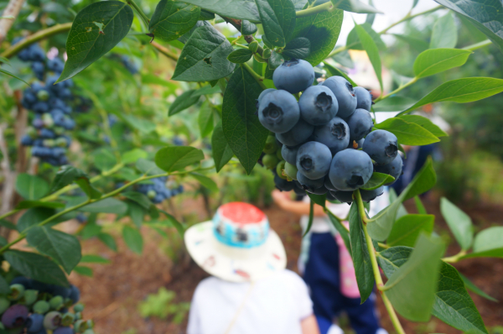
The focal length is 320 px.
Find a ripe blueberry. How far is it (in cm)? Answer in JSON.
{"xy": [293, 75], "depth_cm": 13.1}
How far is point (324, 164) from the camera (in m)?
0.134
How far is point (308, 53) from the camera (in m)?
0.141
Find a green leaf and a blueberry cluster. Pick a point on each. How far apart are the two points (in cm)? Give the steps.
Green leaf: pixel (243, 118), depth ≈ 14.8 cm
Blueberry cluster: pixel (324, 135), depth ≈ 13.7 cm
Gap in the image plane ≈ 3.6 cm
Depth gap = 14.8 - 13.7 = 1.1 cm
Total distance = √(gap in the image plane² + depth gap²) = √(3.6² + 1.1²) = 3.8 cm
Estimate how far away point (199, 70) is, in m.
0.131
